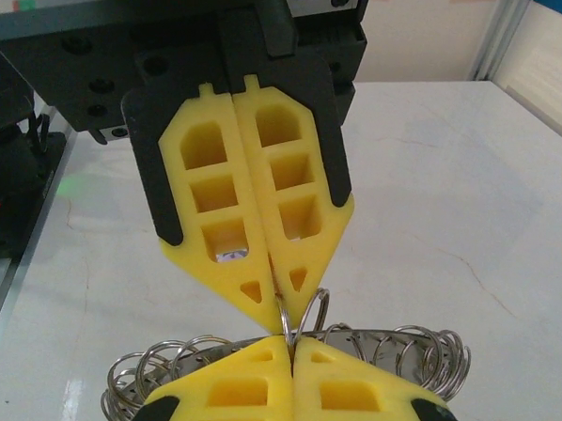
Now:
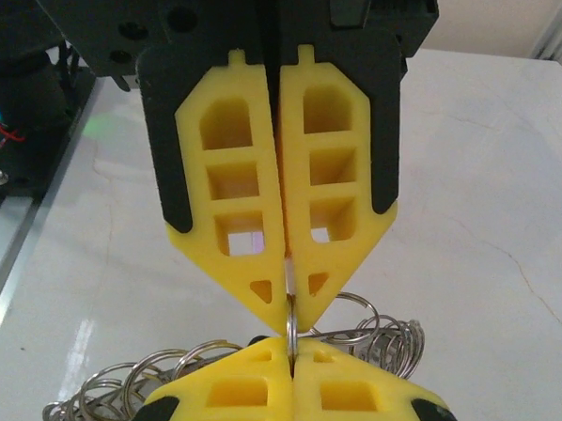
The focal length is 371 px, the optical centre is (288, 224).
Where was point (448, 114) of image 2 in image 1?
[396, 138]
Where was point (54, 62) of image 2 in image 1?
[24, 132]
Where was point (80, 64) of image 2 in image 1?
[50, 130]
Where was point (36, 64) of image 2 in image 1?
[7, 136]
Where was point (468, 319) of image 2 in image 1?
[427, 322]
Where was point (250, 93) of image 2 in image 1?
moved
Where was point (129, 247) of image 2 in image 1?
[106, 293]
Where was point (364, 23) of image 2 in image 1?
moved
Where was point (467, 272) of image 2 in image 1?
[423, 279]
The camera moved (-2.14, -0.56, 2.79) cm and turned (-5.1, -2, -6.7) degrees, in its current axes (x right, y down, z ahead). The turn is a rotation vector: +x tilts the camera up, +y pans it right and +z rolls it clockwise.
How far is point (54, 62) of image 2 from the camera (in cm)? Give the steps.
Same point in image 1: (24, 132)
Lens distortion: small
With the camera's turn undone = (24, 132) rotated by (5.1, 2, 6.7) degrees = (50, 69)
Shift in y = 69 − 62 = 7 px, too small to triangulate
Estimated depth ≈ 40.9 cm
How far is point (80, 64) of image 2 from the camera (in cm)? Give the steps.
Same point in image 1: (50, 130)
Lens distortion: small
With the camera's turn undone = (50, 130) rotated by (5.1, 2, 6.7) degrees = (76, 69)
Shift in y = 69 − 64 = 5 px, too small to triangulate
Estimated depth ≈ 42.9 cm
